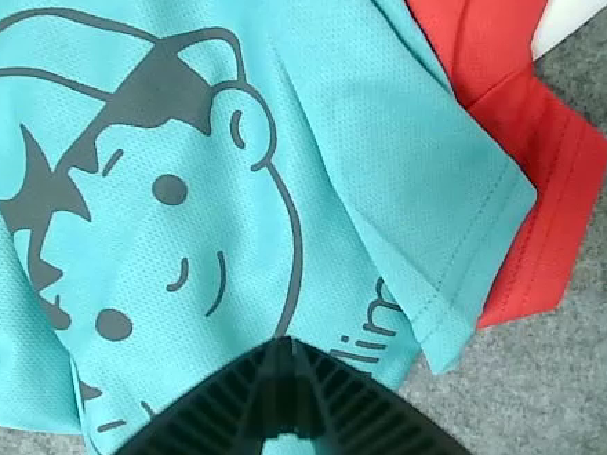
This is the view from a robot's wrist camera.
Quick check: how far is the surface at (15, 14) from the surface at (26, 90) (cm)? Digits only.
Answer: 2.2
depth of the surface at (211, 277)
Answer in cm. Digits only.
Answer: 18.8
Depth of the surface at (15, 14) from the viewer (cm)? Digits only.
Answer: 18.5
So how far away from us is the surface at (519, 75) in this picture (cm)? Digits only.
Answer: 19.3
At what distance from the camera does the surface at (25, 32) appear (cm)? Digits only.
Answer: 18.4
